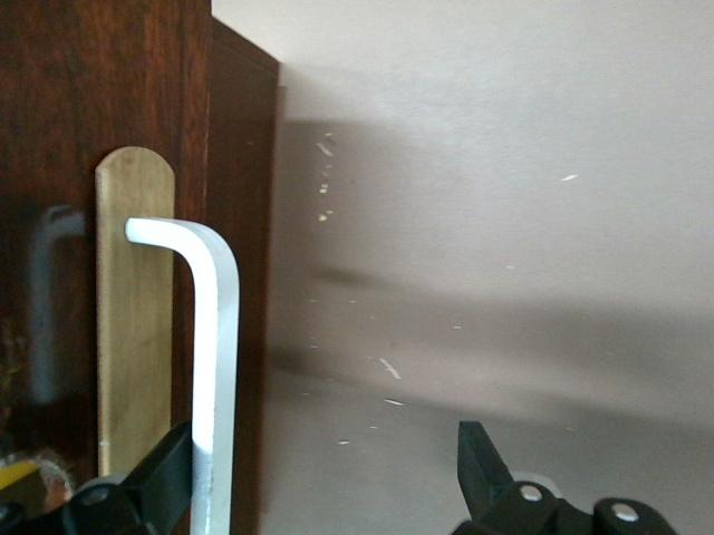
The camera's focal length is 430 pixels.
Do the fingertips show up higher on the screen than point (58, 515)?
Yes.

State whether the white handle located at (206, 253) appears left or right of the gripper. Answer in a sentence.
With respect to the fingers, the white handle located at (206, 253) is located on the left.

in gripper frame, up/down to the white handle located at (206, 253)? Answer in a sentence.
From the hand camera's perspective, the white handle located at (206, 253) is offset from the gripper centerline by 7.1 cm up.

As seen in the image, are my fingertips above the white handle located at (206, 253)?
No.

